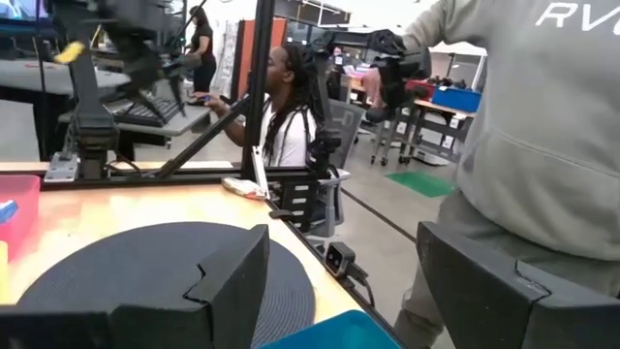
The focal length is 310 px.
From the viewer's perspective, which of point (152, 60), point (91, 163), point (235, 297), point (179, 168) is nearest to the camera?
point (235, 297)

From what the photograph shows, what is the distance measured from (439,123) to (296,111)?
9.048 ft

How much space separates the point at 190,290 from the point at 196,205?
2.221 ft

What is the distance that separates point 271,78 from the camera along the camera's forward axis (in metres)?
1.373

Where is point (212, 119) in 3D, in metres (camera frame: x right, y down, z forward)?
(-0.438, -0.252, 1.371)

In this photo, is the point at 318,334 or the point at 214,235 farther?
the point at 214,235

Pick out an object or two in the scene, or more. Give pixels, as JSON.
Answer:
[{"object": "grey sweatshirt", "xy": [542, 127]}]

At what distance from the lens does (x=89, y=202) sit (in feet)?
2.042

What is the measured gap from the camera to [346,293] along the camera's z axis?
0.494 m

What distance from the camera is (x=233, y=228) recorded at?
626 millimetres

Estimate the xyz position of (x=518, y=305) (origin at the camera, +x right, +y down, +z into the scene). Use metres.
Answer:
(0.040, 0.025, 0.061)

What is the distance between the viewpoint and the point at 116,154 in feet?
2.477

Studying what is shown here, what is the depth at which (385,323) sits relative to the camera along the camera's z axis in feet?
1.454

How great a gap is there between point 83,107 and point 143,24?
0.948ft

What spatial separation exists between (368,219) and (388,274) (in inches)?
27.95

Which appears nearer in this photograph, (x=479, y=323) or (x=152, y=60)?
(x=479, y=323)

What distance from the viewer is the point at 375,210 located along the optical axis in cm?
273.8

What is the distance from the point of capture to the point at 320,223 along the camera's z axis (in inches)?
63.79
